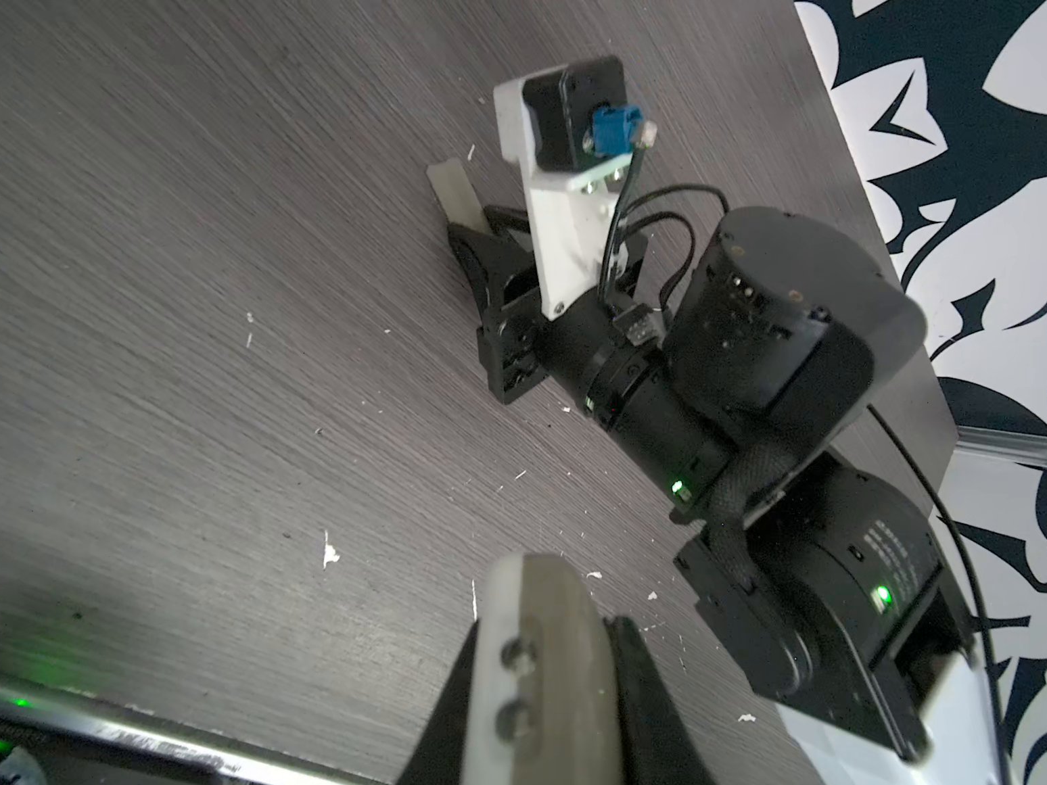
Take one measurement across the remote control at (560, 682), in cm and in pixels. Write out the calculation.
True size: about 2.0 cm
Opposite edges: (471, 682), (615, 682)
Apparent size = 615 - 471 = 144 px
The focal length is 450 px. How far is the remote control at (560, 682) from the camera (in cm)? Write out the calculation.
Distance = focal length * true size / apparent size = 450 * 2.0 / 144 = 6.2 cm
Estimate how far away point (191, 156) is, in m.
0.219
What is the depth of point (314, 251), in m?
0.250
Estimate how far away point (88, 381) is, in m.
0.207
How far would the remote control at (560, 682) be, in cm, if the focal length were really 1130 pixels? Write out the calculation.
Distance = focal length * true size / apparent size = 1130 * 2.0 / 144 = 15.7 cm
